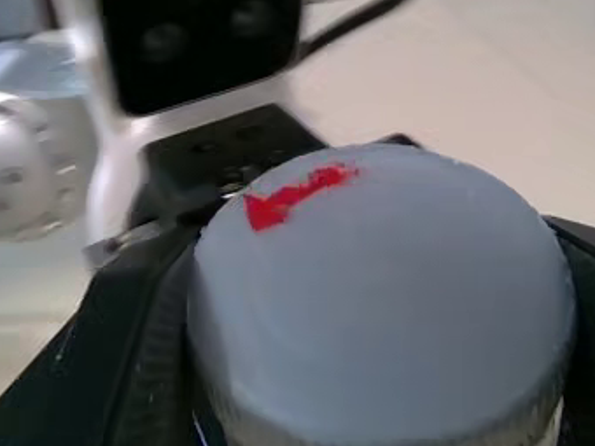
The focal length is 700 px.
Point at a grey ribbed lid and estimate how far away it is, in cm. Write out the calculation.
Position in the image: (384, 319)
Edge pixels: (189, 318), (573, 318)
Apparent span = 573 - 189 = 384 px
Actual span ~ 4.5 cm
Distance = focal length * actual span / apparent span = 700 * 4.5 / 384 = 8.2 cm
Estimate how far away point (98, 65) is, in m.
0.14
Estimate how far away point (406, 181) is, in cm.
9.3
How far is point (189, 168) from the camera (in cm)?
15.2
